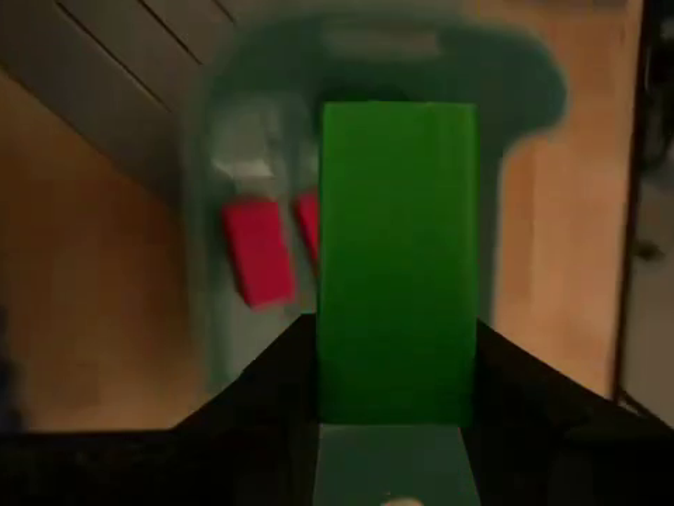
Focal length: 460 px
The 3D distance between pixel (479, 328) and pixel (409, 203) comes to three centimetres.
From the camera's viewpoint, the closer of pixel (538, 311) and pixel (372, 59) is pixel (372, 59).
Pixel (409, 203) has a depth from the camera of eight centimetres.
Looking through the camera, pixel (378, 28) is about twenty centimetres away.
